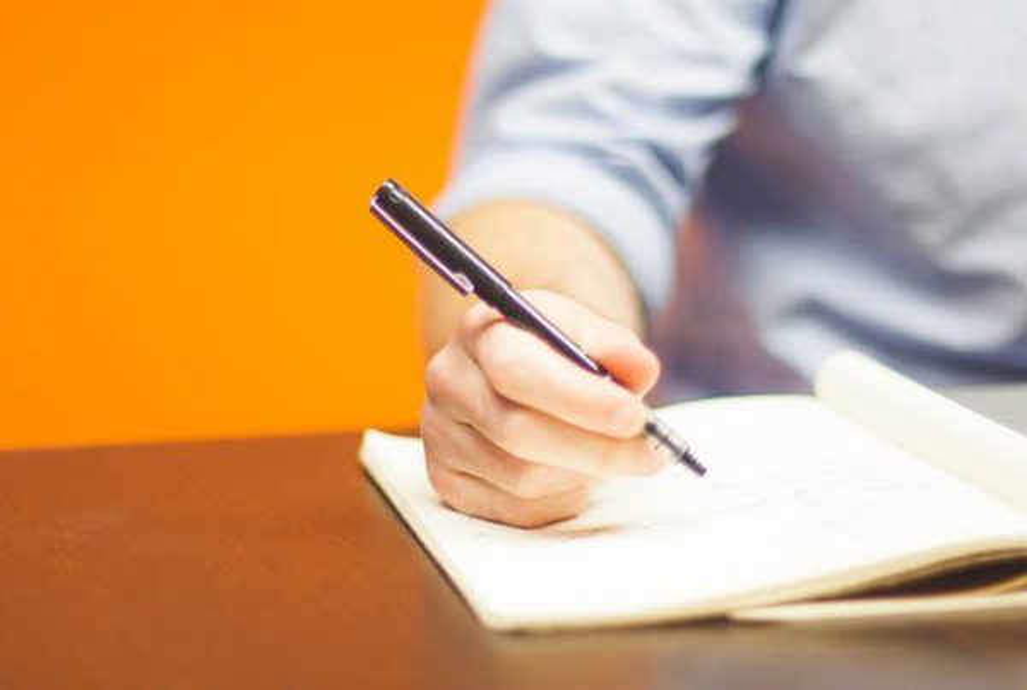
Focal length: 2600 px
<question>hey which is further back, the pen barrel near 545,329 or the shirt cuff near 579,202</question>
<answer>The shirt cuff is further.</answer>
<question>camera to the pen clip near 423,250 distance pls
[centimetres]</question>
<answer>That's 80.2 centimetres.</answer>
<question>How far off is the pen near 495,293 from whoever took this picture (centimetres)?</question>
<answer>78.6 centimetres or so.</answer>
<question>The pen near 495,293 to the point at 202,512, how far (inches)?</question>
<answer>Best guess: 4.6 inches.</answer>
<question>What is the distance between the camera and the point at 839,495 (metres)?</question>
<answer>0.784 metres from the camera.</answer>
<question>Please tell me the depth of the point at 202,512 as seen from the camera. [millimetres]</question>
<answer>Somewhere near 811 millimetres.</answer>
